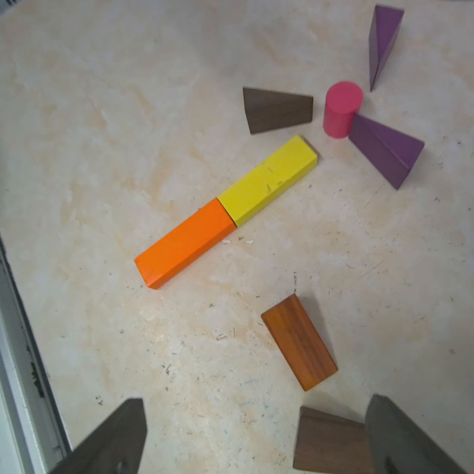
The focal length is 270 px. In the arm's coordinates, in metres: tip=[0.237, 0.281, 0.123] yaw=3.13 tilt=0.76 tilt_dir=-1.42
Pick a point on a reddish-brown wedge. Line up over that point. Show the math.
Reddish-brown wedge: pixel (299, 347)
Where the gripper would land: (282, 367)
Offset right in the picture ~ 0.013 m
Offset up in the picture ~ 0.014 m
Picture right, in the arm's axes = (cos(yaw), sin(yaw)) = (cos(3.13), sin(3.13)) = (-1.000, 0.012)
Picture up, in the arm's axes = (-sin(yaw), cos(yaw)) = (-0.012, -1.000)
Move = offset right * picture right + offset up * picture up = 0.013 * (-1.000, 0.012) + 0.014 * (-0.012, -1.000) = (-0.013, -0.014) m
Goal = tip + move = (0.237, 0.281) + (-0.013, -0.014) = (0.224, 0.267) m
Length of the move = sqrt((-0.013)**2 + (-0.014)**2) = 0.019 m
Lined up already (within 0.02 m)? 0.019 < 0.02, so yes
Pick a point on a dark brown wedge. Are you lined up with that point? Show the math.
Dark brown wedge: pixel (330, 445)
Where the gripper would land: (282, 367)
Offset right in the picture ~ 0.030 m
Offset up in the picture ~ -0.042 m
Picture right, in the arm's axes = (cos(yaw), sin(yaw)) = (cos(3.13), sin(3.13)) = (-1.000, 0.012)
Picture up, in the arm's axes = (-sin(yaw), cos(yaw)) = (-0.012, -1.000)
Move = offset right * picture right + offset up * picture up = 0.030 * (-1.000, 0.012) + (-0.042) * (-0.012, -1.000) = (-0.029, 0.042) m
Goal = tip + move = (0.237, 0.281) + (-0.029, 0.042) = (0.208, 0.323) m
Length of the move = sqrt((-0.029)**2 + 0.042**2) = 0.051 m
Lined up (within 0.02 m)? 0.051 >= 0.02, so no
